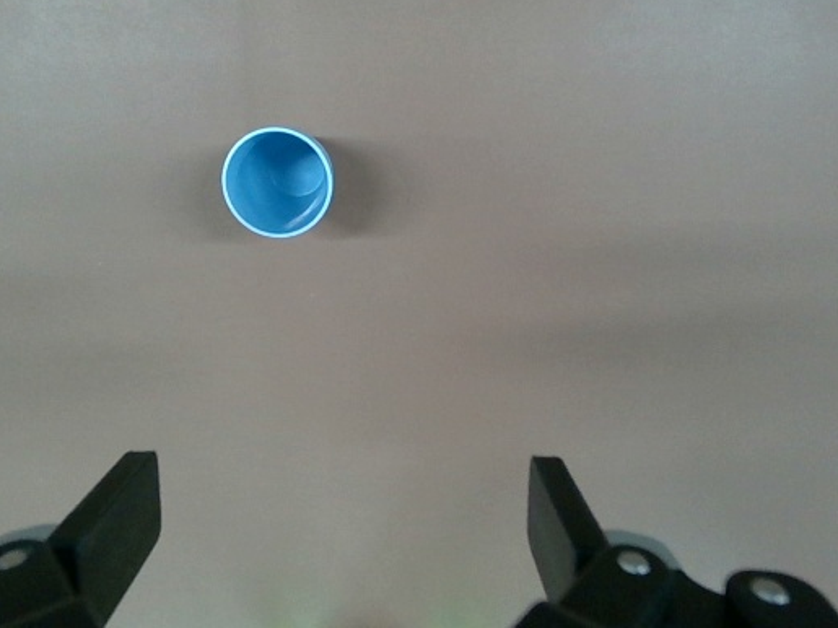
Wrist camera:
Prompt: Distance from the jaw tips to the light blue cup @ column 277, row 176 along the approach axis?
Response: Measured along the approach axis, the fingertips are short of the light blue cup @ column 277, row 176 by 15.3 inches.

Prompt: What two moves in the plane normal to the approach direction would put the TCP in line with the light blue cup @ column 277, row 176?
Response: Getting the TCP in line with the light blue cup @ column 277, row 176 takes 3.3 inches to the left and 2.8 inches up.

